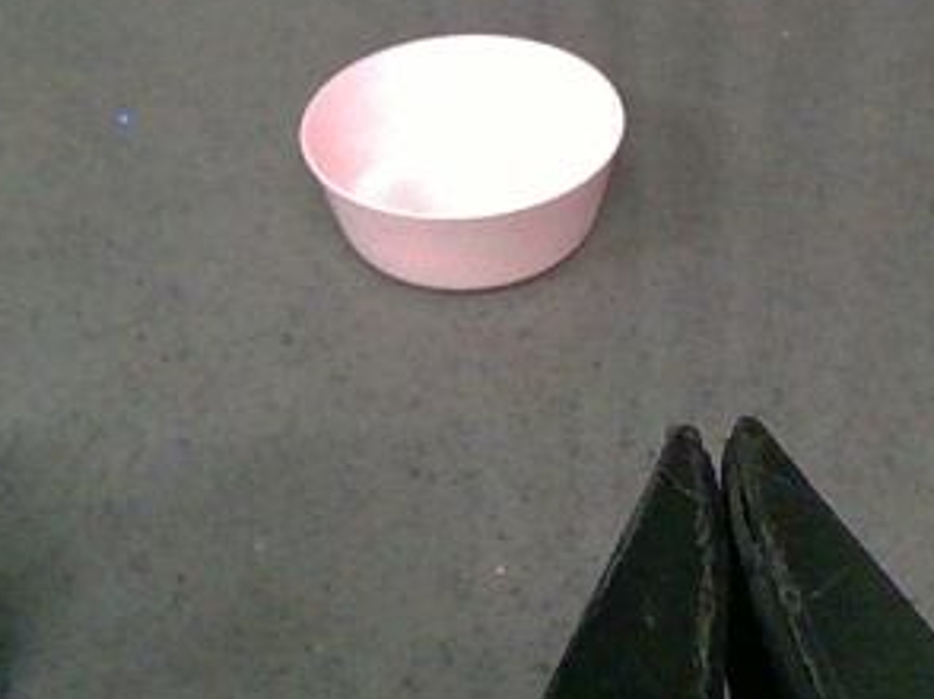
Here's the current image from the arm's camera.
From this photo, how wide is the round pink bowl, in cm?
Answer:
11.4 cm.
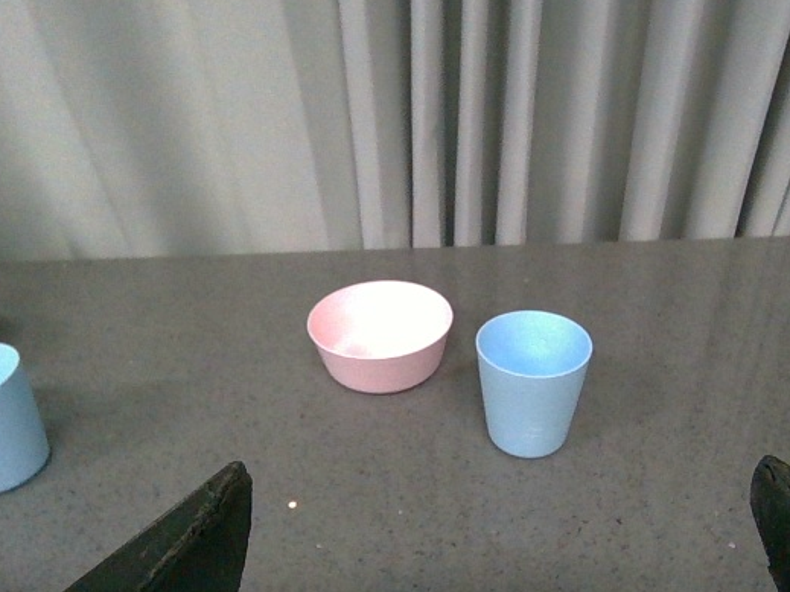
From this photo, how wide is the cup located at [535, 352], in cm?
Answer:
6.6 cm.
